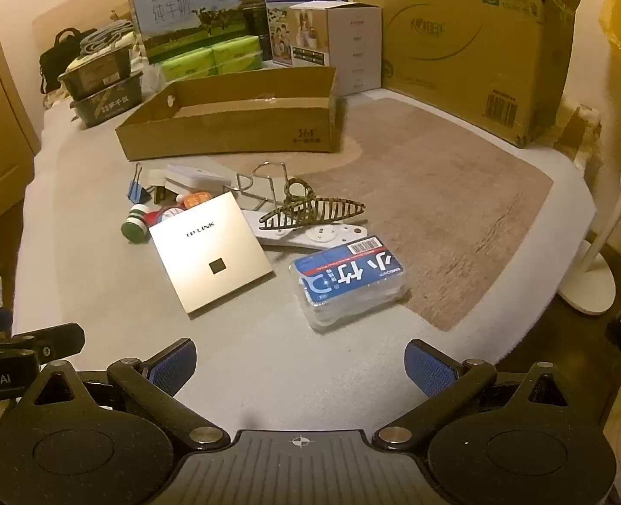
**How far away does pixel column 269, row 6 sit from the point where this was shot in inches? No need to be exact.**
It's roughly 25 in from the lens.

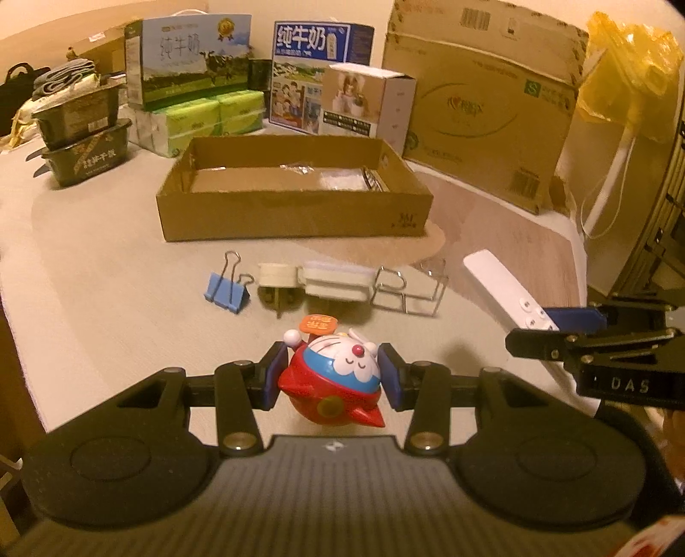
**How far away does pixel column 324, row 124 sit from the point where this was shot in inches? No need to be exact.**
It's roughly 22 in from the lens.

